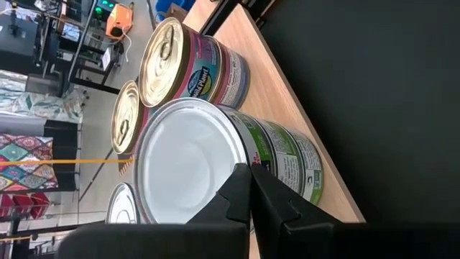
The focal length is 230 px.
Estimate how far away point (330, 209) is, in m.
0.168
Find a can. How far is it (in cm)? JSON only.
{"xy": [128, 108], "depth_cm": 26.7}
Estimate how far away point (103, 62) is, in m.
3.750
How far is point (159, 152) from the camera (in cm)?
15.1
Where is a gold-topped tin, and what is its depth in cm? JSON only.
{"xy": [167, 53], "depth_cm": 21.6}
